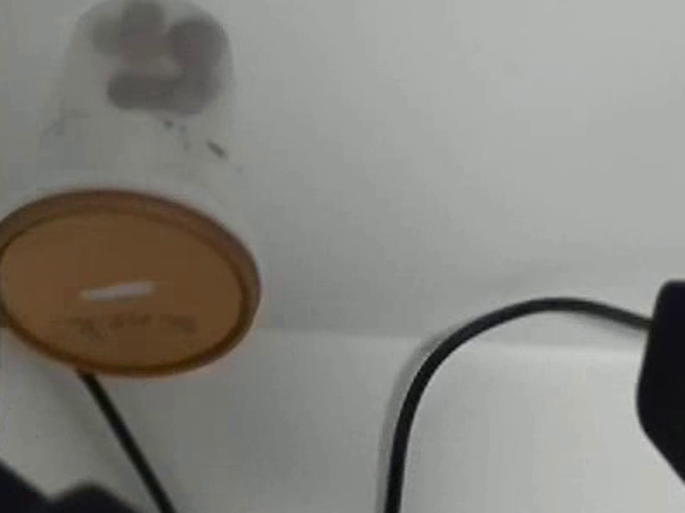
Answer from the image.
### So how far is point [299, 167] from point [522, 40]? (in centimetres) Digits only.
11.3

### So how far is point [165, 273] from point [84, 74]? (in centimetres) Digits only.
10.4

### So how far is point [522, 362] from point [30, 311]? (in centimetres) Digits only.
31.2

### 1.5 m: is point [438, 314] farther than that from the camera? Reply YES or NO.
NO

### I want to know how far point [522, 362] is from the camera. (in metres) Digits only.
0.656

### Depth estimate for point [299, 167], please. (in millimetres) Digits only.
557

